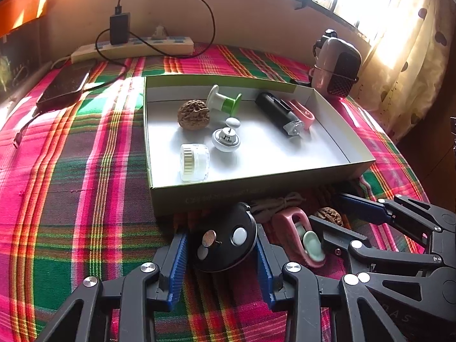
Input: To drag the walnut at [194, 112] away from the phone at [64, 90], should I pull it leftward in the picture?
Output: No.
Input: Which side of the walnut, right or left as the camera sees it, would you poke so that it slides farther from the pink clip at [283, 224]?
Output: Right.
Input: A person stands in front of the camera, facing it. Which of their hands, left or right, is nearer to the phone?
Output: Right.
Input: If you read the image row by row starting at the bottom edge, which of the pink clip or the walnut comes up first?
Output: The pink clip.
